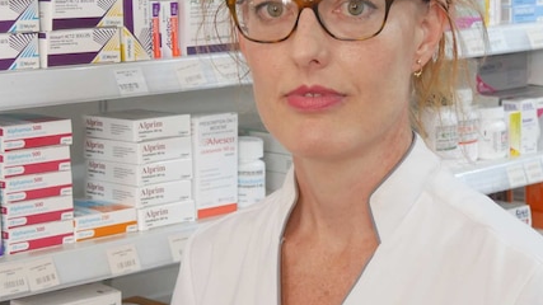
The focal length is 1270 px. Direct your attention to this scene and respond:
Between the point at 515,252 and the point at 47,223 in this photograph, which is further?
the point at 47,223

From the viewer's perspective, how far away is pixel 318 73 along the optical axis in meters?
1.79

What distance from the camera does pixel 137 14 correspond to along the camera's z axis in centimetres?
269

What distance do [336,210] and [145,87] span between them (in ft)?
2.61

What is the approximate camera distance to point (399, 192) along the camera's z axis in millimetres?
1887

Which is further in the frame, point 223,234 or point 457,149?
point 457,149

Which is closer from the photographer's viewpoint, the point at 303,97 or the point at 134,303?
the point at 303,97

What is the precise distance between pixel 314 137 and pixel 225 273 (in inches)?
14.3

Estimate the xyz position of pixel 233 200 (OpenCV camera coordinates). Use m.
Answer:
(-0.09, 0.11, 2.95)

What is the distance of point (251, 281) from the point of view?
2.00 metres

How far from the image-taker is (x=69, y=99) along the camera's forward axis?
2.53 metres

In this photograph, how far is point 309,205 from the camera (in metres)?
2.02

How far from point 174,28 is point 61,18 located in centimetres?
27

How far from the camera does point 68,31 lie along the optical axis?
258 centimetres

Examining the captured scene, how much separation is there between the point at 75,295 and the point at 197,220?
33 cm

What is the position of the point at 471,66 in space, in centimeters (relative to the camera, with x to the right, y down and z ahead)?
(44, -19, 276)

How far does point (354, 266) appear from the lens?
76.4 inches

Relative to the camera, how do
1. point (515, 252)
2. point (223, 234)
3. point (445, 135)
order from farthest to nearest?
point (445, 135), point (223, 234), point (515, 252)

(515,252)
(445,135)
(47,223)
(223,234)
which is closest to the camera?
(515,252)

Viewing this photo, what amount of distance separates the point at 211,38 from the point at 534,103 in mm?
1164

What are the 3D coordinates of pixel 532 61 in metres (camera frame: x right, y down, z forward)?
(0.78, -0.27, 3.78)

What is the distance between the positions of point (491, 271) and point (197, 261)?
0.59 metres

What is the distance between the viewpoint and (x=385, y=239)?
6.13 feet
